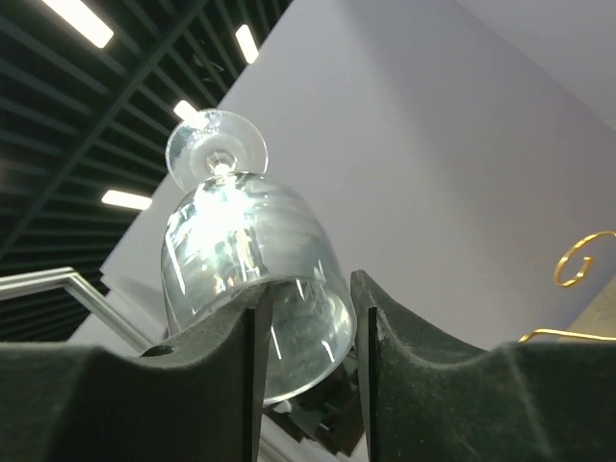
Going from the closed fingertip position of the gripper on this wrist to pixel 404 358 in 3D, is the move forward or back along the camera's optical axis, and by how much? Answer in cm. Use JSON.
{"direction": "back", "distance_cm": 8.4}

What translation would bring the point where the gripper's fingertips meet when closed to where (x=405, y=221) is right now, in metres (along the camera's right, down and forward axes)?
(0.205, -0.048, 0.696)

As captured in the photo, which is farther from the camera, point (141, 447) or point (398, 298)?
point (398, 298)

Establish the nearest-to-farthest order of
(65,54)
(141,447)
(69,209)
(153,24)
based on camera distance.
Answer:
1. (141,447)
2. (65,54)
3. (153,24)
4. (69,209)

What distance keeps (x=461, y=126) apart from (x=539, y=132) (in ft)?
0.550

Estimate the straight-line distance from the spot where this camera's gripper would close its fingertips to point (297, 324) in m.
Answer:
0.030

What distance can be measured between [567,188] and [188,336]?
0.940 metres

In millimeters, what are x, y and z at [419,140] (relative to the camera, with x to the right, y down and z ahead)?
(233, -214, 839)

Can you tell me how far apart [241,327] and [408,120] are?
830mm

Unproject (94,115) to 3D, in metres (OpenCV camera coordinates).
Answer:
(-1.226, -0.671, 2.087)

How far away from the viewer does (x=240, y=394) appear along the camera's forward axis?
8.6 centimetres

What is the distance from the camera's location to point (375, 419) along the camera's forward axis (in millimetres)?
92

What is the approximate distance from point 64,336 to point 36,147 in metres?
2.119

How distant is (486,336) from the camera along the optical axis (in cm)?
83.0

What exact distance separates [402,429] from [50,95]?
88.25 inches

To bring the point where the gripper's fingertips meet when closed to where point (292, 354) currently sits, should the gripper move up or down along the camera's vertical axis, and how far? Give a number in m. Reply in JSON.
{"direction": "down", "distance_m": 0.036}

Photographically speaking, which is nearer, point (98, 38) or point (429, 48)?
point (429, 48)

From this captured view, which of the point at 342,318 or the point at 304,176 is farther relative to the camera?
the point at 304,176

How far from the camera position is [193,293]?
14.6 cm

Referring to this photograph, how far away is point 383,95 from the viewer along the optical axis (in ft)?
2.763

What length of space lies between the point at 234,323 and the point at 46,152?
2386 mm

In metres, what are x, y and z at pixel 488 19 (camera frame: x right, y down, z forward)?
(0.371, -0.461, 0.795)

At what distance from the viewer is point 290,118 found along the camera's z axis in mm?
866

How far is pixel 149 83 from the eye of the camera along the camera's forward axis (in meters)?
2.300

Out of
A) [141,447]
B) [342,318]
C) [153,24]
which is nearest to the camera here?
[141,447]

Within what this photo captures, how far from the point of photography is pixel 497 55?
813 millimetres

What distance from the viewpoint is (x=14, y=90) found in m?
1.661
